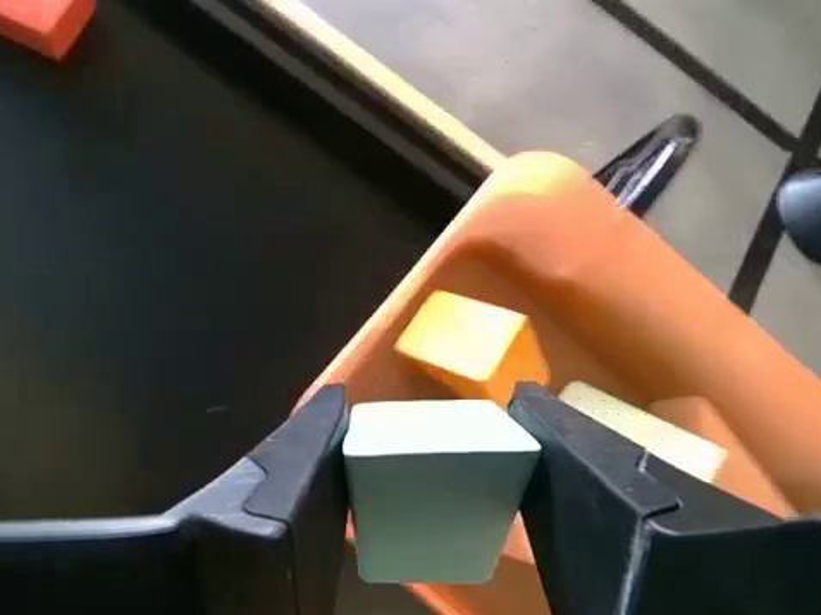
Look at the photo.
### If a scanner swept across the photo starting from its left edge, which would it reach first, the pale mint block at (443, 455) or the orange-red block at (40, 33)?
the orange-red block

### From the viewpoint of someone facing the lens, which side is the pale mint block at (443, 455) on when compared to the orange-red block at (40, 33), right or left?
left

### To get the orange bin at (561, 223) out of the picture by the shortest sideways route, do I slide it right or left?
right

